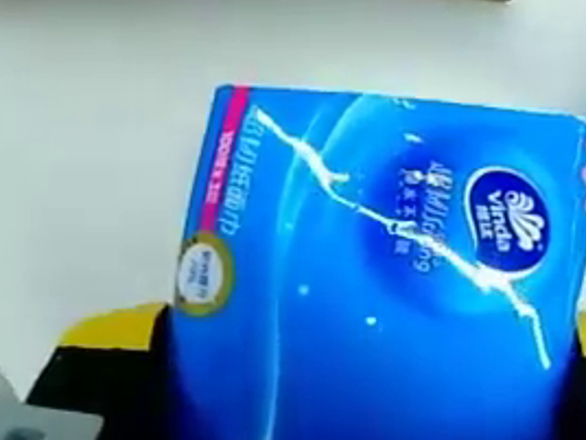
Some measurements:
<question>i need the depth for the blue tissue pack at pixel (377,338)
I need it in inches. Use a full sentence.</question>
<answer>From the lens, the blue tissue pack at pixel (377,338) is about 3.0 inches away.</answer>
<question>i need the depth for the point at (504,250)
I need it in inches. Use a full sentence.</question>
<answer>From the lens, the point at (504,250) is about 2.9 inches away.</answer>
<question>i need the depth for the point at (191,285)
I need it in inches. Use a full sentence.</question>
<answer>From the lens, the point at (191,285) is about 3.5 inches away.</answer>
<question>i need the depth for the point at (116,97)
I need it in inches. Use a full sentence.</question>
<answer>From the lens, the point at (116,97) is about 7.6 inches away.</answer>
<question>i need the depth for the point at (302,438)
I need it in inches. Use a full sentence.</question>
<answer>From the lens, the point at (302,438) is about 3.0 inches away.</answer>
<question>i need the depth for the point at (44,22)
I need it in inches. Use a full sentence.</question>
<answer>From the lens, the point at (44,22) is about 8.2 inches away.</answer>
